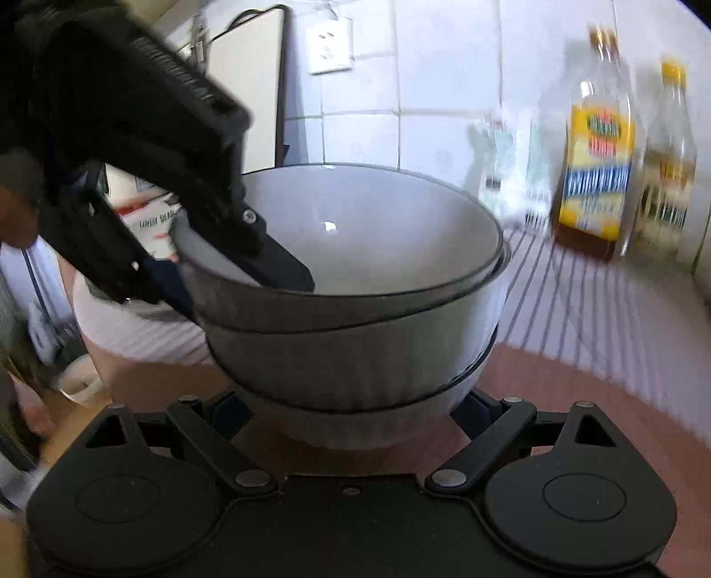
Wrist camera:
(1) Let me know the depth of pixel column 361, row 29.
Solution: 360 millimetres
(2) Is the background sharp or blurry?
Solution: The background looks somewhat blurry.
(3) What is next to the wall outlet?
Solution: A white panel with a dark edge is next to the outlet.
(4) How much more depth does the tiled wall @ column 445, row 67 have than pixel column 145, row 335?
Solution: 116 millimetres
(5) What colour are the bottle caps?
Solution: The bottle caps are yellow-orange.
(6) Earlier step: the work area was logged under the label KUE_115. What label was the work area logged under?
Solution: KUE_115
